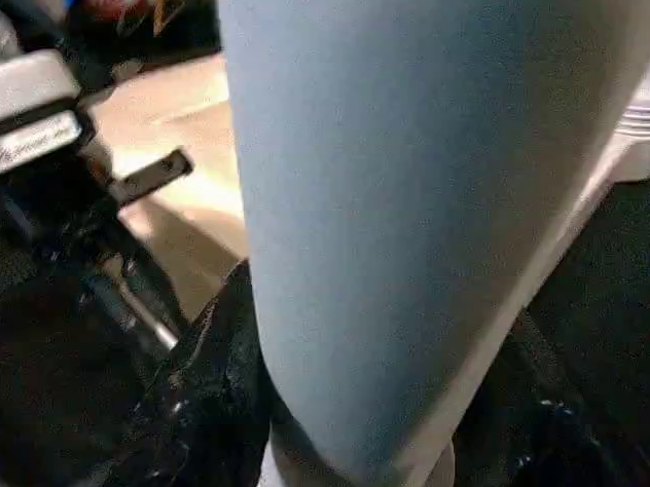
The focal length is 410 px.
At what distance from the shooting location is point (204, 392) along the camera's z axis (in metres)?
0.061

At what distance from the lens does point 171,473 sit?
0.053 m

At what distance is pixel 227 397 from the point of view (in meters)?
0.064

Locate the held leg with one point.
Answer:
(408, 203)

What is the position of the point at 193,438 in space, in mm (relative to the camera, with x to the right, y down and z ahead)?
(-18, 27, 57)

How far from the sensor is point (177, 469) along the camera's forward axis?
2.11 inches

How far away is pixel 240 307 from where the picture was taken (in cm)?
7.8

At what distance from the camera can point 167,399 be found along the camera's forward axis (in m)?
0.060

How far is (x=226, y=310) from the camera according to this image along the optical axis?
7.7 cm

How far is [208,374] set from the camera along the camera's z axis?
64 mm
